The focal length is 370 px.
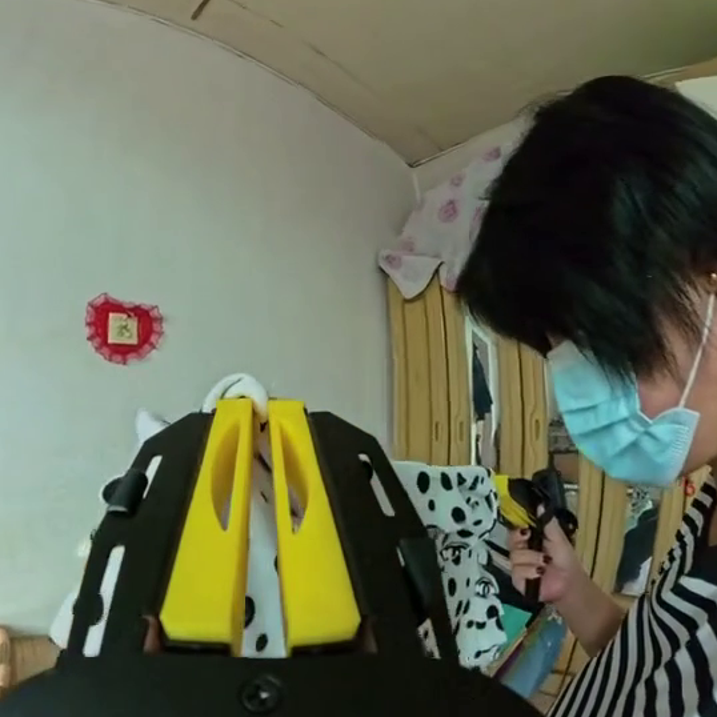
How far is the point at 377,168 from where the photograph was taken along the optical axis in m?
3.265

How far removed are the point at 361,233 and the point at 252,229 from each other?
1025mm

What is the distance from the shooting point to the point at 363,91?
2723 mm

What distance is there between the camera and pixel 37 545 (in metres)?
1.043

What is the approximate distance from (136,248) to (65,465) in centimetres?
112.7

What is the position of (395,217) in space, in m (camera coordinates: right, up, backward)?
(0.366, 1.266, -3.325)

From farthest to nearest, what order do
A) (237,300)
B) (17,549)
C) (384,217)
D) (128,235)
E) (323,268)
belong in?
(384,217), (323,268), (237,300), (128,235), (17,549)

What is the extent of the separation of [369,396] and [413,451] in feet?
1.712

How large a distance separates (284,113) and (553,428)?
288.2 cm

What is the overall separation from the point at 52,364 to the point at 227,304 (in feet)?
3.241

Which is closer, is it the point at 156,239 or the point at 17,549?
the point at 17,549

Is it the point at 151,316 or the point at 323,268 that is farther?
the point at 323,268

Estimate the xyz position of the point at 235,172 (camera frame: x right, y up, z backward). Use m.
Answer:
(-0.714, 1.200, -2.138)

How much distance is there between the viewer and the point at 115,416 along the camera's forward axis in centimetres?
144.1

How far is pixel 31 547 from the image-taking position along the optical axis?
1.019 metres

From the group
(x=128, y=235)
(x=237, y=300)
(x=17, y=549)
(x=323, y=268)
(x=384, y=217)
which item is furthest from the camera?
(x=384, y=217)

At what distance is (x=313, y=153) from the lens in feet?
8.801

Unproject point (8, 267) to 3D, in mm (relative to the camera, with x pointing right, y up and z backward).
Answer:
(-1491, 480, -1139)

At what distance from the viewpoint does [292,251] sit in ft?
7.839

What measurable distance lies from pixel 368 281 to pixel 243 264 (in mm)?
1099

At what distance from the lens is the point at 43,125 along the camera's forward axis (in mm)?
1276

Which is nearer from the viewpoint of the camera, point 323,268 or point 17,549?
point 17,549

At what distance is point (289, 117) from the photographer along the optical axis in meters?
2.563
